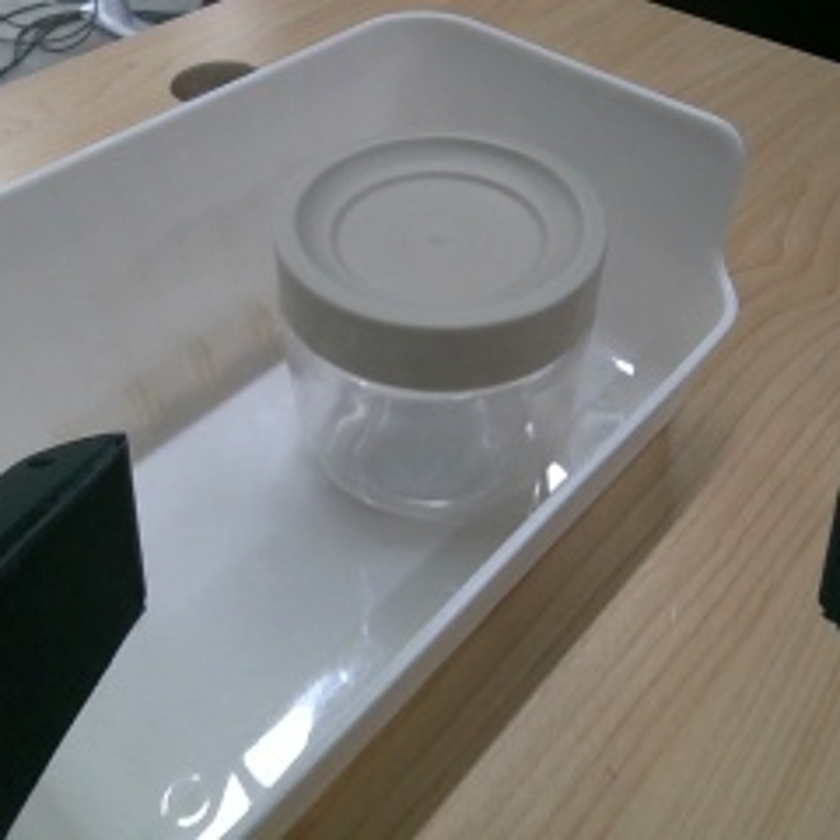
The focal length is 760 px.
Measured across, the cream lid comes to 7.1 centimeters.
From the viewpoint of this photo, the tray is 21.1 centimeters away.
